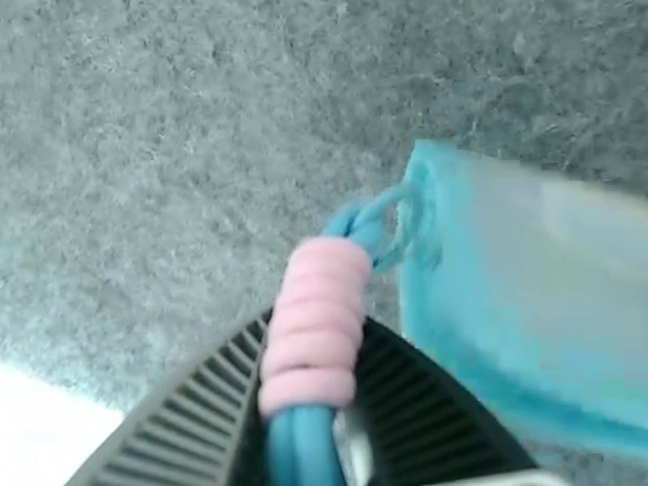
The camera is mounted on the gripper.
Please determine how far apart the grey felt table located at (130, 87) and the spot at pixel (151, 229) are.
My estimate is 6.1 cm.
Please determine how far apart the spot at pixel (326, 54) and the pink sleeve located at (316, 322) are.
My estimate is 16.5 cm.
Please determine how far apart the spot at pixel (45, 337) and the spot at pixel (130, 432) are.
My estimate is 20.1 cm.
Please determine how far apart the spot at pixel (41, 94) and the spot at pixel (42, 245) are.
My estimate is 6.5 cm.
